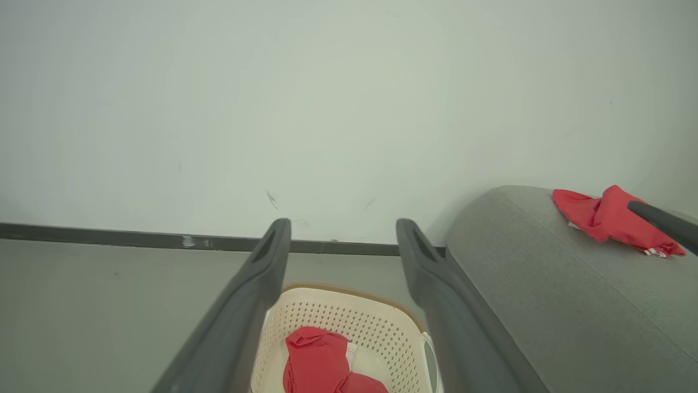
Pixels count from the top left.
Is distance camera to pixel column 530, row 302 smaller than 80 cm?
Yes
Is distance camera to pixel column 459, row 119 smaller than 100 cm?
Yes
Is distance camera to pixel column 80, row 302 smaller than 30 cm?
No
Is distance camera to the basket near column 349, row 321 smaller than 24 cm?
No
Is distance camera to pixel column 272, row 275 smaller than 20 cm?
Yes
Is distance camera to pixel column 125, row 250 smaller than 35 cm?
No
